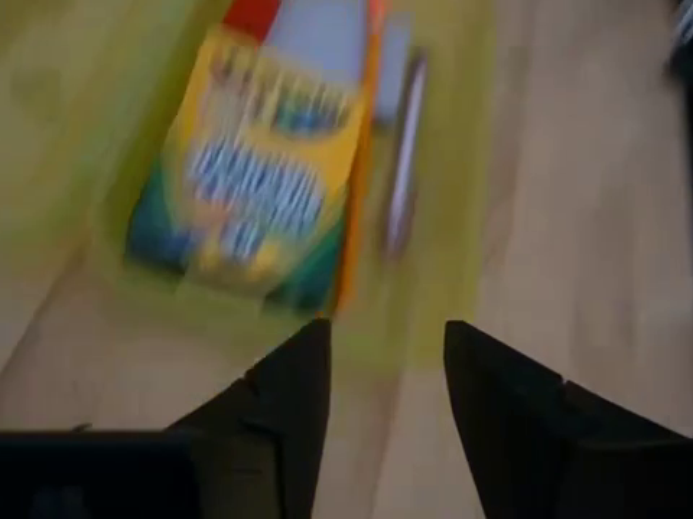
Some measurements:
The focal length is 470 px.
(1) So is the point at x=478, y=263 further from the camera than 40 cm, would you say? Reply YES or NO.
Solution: NO.
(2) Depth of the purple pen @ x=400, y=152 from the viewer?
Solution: About 24.9 cm.
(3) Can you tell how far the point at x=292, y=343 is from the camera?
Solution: About 8.9 cm.
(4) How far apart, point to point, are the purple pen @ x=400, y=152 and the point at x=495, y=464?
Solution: About 19.6 cm.
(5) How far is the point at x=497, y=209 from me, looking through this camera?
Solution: About 26.3 cm.
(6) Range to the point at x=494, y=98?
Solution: About 29.5 cm.
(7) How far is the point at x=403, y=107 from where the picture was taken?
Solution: About 25.9 cm.
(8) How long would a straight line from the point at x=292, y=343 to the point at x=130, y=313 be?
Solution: About 10.9 cm.
